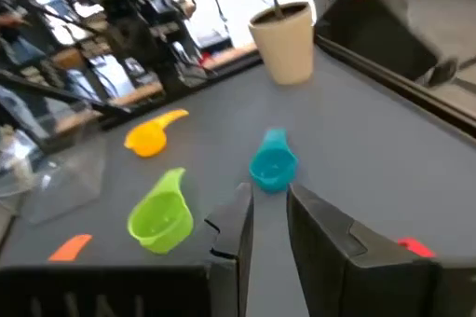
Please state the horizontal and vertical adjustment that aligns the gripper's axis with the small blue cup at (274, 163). Right: 2.2 centimeters, down: 9.1 centimeters.
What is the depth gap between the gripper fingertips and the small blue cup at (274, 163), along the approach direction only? About 25.1 centimeters.
